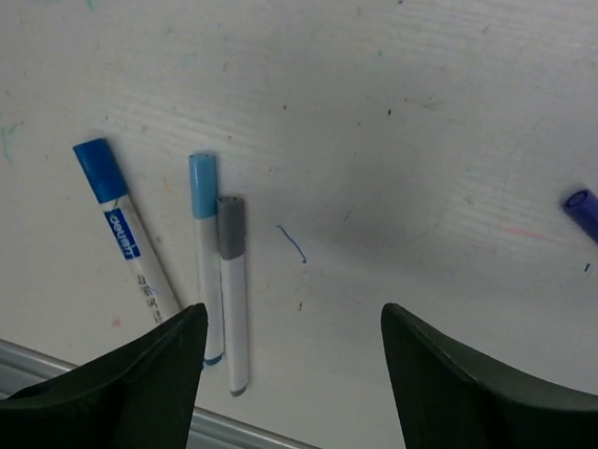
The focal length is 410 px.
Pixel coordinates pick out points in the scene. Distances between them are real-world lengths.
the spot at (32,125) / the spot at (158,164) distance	7 cm
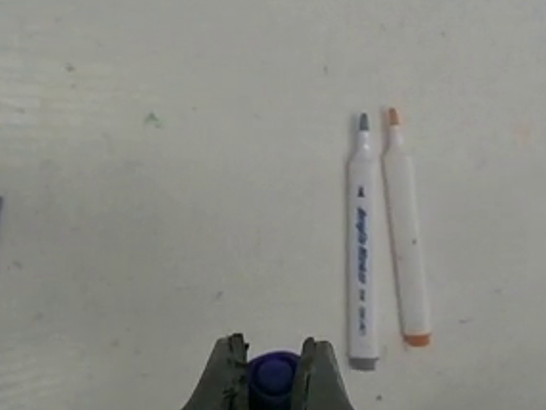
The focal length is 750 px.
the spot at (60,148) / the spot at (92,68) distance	3 cm
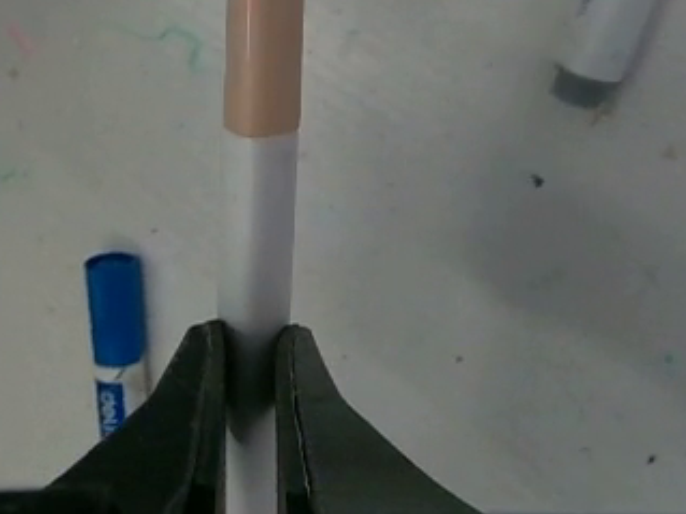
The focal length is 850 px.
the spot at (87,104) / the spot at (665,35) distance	15 cm
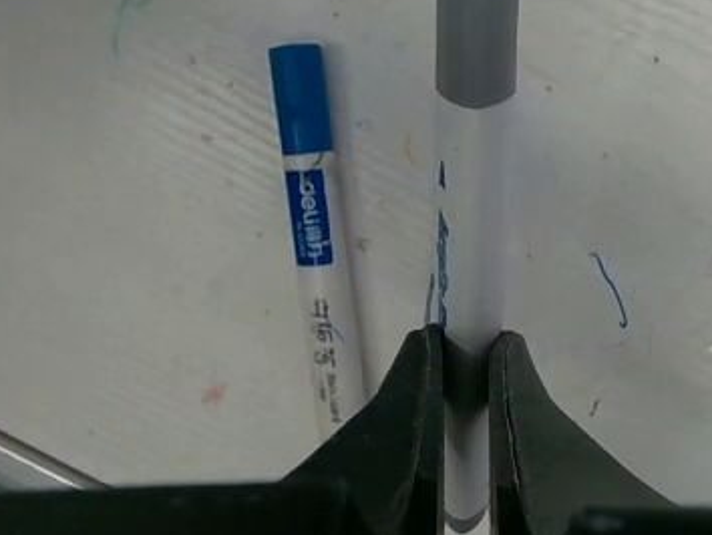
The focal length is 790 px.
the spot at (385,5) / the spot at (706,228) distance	11 cm
